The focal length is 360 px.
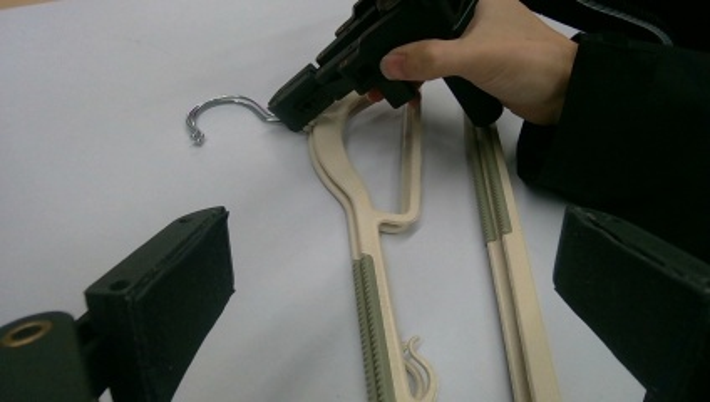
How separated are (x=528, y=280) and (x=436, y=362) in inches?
2.72

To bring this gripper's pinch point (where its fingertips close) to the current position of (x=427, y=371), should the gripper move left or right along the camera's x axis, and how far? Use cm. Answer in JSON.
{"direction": "right", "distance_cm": 2.1}

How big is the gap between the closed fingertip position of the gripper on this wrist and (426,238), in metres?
0.094

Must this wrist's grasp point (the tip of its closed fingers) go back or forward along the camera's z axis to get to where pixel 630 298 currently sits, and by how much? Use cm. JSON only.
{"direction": "back", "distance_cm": 4.0}

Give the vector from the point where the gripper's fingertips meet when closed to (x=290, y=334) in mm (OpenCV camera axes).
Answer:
(-38, 50, 43)

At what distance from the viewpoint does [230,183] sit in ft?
0.686

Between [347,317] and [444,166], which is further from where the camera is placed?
[444,166]

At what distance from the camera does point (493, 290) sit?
0.609 feet

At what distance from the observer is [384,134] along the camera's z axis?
0.846ft

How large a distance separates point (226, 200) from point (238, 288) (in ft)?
0.183

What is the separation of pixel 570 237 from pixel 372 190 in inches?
5.50

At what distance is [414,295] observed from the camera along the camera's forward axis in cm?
17.8

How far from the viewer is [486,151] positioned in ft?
0.822

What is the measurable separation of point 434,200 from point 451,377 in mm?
102

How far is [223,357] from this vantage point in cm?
14.7

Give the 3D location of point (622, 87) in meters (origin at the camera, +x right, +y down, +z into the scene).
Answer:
(0.142, -0.060, 0.191)

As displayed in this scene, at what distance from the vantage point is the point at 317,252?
0.187m

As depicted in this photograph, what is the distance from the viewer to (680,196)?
20.0cm

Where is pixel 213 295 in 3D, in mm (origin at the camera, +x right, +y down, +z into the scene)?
(-34, 22, 85)

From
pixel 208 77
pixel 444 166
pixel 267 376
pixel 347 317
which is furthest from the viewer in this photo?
pixel 208 77

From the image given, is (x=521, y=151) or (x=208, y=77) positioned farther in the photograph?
(x=208, y=77)

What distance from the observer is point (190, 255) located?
0.075 meters

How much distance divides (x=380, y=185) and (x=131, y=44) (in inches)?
9.44

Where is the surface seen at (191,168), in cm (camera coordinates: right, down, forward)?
(-9.6, -1.9, 21.3)

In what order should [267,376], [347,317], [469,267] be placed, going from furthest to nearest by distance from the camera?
[469,267]
[347,317]
[267,376]

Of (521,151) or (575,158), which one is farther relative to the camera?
(521,151)

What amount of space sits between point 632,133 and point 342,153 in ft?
0.536
